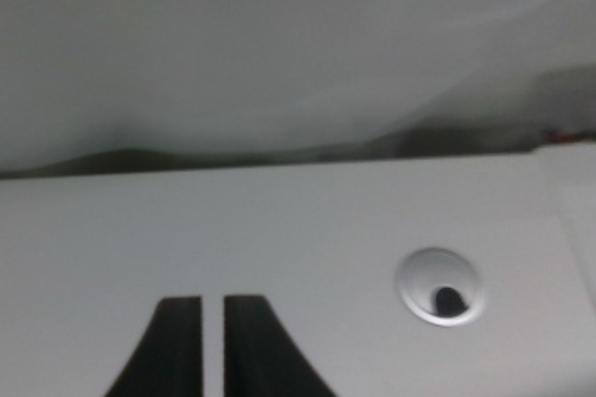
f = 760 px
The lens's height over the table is 48.2 centimeters.
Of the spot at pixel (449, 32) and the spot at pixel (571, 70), the spot at pixel (449, 32) is higher.
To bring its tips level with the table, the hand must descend 36.5 centimeters.
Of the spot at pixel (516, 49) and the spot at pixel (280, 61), the spot at pixel (516, 49) is lower.
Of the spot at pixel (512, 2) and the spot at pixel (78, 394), the spot at pixel (78, 394) is lower.
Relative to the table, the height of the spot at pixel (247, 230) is 0.0 centimeters.
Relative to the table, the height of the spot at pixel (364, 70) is 6.2 centimeters.
